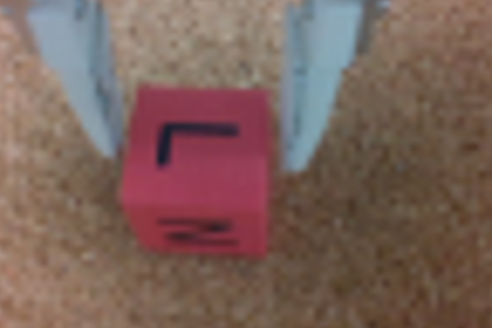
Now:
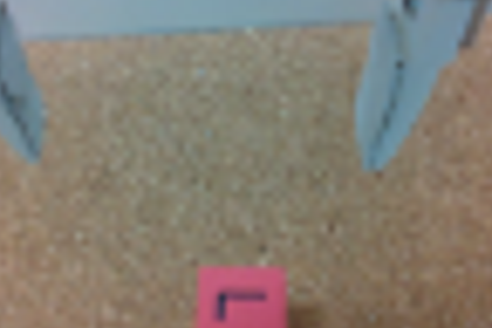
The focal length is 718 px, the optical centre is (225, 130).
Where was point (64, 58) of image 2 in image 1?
out of view
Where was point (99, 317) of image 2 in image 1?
out of view
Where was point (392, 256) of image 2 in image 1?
[436, 80]
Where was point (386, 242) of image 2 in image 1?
[427, 60]
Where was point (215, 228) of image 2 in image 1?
[175, 37]
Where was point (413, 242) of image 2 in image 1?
[468, 60]
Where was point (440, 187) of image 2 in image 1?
out of view
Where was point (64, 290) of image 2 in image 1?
out of view
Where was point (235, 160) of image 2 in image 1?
out of view
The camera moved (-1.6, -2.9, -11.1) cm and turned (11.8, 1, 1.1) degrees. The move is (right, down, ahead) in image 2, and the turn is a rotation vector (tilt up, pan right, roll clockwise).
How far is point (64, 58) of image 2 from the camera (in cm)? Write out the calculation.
Same point in image 1: out of view, so can't triangulate
Depth by eye ≈ 43.5 cm
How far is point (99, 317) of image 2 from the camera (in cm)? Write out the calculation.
Same point in image 1: out of view, so can't triangulate
Depth by eye ≈ 32.3 cm
